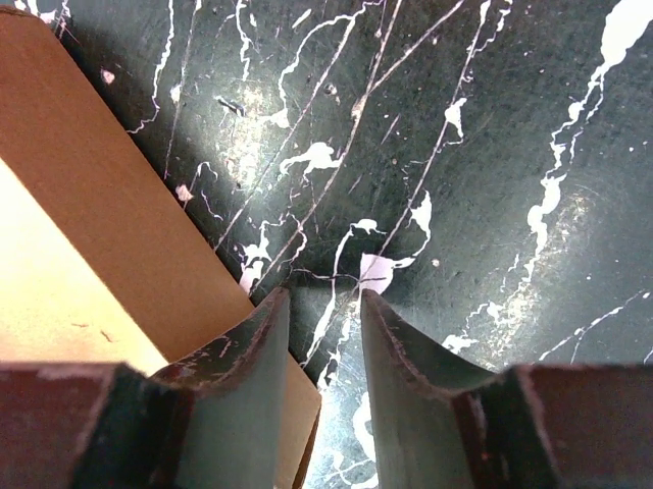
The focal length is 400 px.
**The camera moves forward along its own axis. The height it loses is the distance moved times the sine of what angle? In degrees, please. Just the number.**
67

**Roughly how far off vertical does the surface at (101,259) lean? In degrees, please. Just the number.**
4

